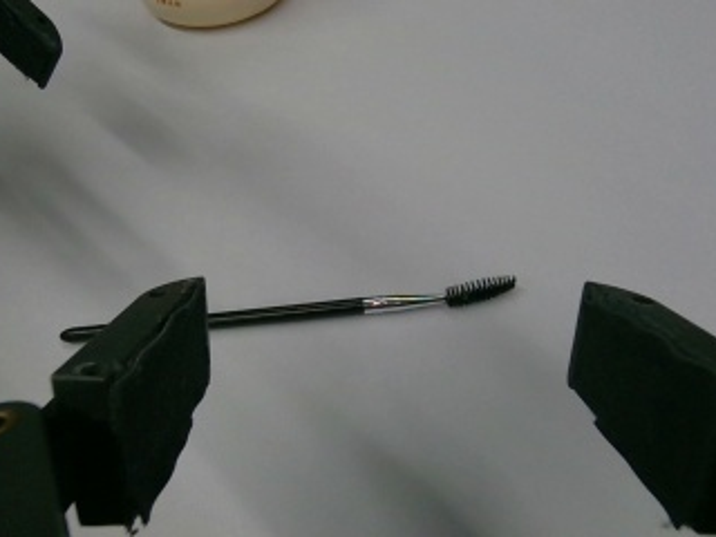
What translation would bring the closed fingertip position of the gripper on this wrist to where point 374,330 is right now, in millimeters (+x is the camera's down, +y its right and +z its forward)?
(16, 1, 69)

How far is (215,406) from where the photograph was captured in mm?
167

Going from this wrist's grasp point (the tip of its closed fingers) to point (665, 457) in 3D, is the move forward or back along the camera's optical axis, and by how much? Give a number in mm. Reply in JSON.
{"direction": "back", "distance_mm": 38}

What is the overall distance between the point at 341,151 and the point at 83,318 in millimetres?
136

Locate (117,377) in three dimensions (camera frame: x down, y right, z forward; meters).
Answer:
(0.014, -0.032, 0.063)

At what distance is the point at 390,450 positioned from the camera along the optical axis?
156 mm

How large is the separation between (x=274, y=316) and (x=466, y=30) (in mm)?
216

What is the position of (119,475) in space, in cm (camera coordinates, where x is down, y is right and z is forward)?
(2.8, -3.2, 6.4)

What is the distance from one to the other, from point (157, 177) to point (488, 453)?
19.0 centimetres

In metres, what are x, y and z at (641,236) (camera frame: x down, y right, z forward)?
(-0.013, 0.115, 0.201)

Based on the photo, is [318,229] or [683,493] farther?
[318,229]

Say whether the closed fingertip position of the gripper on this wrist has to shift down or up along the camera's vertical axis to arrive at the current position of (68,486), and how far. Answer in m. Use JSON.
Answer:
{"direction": "down", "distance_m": 0.023}

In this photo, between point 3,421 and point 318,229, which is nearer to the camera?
point 3,421

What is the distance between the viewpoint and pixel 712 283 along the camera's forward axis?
0.616 feet

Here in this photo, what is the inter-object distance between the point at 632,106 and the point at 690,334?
0.693ft

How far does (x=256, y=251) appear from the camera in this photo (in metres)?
0.205

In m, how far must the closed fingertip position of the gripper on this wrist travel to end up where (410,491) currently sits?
0.073

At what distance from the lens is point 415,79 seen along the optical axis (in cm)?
26.7

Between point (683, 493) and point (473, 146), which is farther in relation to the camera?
point (473, 146)

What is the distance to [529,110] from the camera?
9.74 inches

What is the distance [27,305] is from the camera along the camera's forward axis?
0.639 feet

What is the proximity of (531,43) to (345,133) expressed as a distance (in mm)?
127

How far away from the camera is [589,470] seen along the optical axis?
0.496 feet

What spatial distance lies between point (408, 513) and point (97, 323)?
136mm

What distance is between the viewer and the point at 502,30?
290 millimetres

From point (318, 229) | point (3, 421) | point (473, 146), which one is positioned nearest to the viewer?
point (3, 421)

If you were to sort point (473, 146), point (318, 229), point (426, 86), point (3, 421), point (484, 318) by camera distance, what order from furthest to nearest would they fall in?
point (426, 86), point (473, 146), point (318, 229), point (484, 318), point (3, 421)
